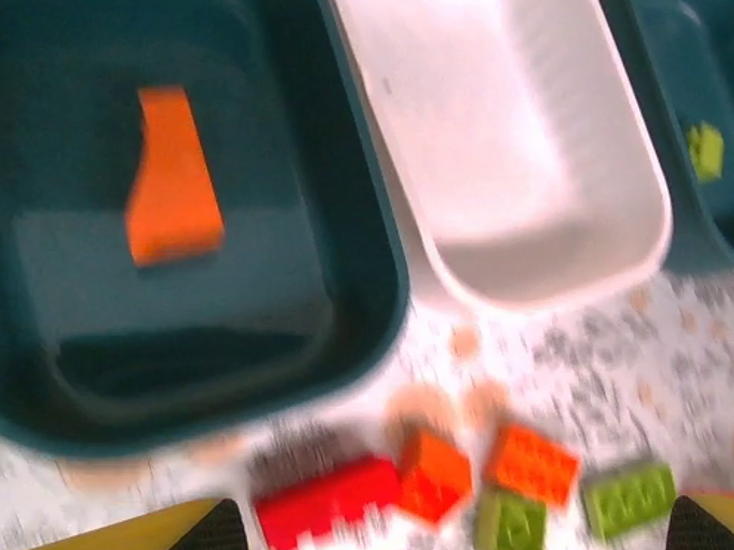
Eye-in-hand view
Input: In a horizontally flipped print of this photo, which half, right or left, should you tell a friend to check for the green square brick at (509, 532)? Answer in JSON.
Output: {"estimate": "left"}
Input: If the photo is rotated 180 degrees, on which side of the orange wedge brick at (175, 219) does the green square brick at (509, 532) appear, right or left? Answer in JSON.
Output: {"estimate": "left"}
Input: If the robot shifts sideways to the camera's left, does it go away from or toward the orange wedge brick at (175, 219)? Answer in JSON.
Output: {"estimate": "toward"}
